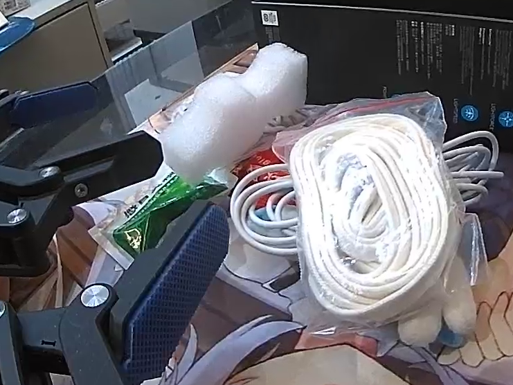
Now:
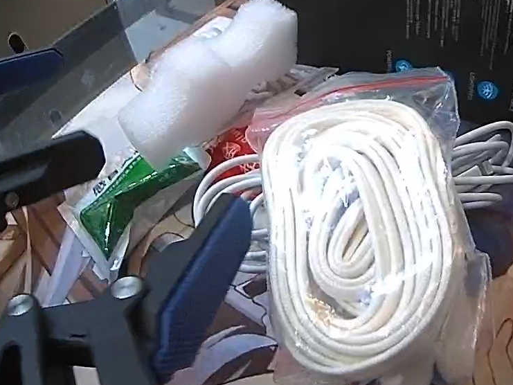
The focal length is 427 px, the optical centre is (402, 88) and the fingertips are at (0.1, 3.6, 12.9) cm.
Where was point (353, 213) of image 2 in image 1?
[368, 192]
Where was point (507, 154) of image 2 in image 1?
[490, 162]
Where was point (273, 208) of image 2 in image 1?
[303, 194]
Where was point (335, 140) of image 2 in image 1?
[350, 142]
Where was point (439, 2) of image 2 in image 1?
[424, 41]
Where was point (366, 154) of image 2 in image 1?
[375, 150]
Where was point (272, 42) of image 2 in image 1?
[287, 80]
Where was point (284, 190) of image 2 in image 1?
[311, 181]
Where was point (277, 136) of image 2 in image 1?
[301, 143]
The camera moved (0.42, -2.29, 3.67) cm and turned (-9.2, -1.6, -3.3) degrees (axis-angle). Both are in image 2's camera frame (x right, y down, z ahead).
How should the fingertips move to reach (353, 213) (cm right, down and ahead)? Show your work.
Same point in image 1: (368, 192)
Lens distortion: small
Corrected for the turn = (368, 192) rotated by (9.2, 1.6, 3.3) degrees = (377, 120)
Shift in y = 120 - 213 = -93 px
Pixels from centre = 120 - 88 = 32 px
Depth = (focal length * move down - pixels from centre * move ahead) / shift = (427 * (-2.29) - 32 * 3.67) / (-93) = (-977.83 - 117.44) / (-93) = -1095.27 / (-93) = 11.8 cm
Right of the camera: about -1.4 cm
Down from the camera: about 3.6 cm
From the fingertips = (right, down, depth) - fingertips = (-1.4, 3.6, 11.8) - (0.1, 3.6, 12.9) = (-1.5, 0.0, -1.1) cm
If I closed now, would that point be between the fingertips? yes
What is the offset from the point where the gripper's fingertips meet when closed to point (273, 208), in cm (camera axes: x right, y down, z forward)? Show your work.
Same point in image 1: (303, 194)
Lens distortion: noticeable, but triangulation still works here
Corrected for the turn = (303, 194) rotated by (9.2, 1.6, 3.3) degrees = (314, 118)
Shift in y = 118 - 208 = -90 px
Pixels from centre = 118 - 88 = 30 px
Depth = (focal length * move down - pixels from centre * move ahead) / shift = (427 * (-2.29) - 30 * 3.67) / (-90) = (-977.83 - 110.1) / (-90) = -1087.93 / (-90) = 12.1 cm
Right of the camera: about -3.9 cm
Down from the camera: about 3.6 cm
From the fingertips = (right, down, depth) - fingertips = (-3.9, 3.6, 12.1) - (0.1, 3.6, 12.9) = (-4.0, 0.0, -0.8) cm
If I closed now, would that point be between the fingertips? maybe
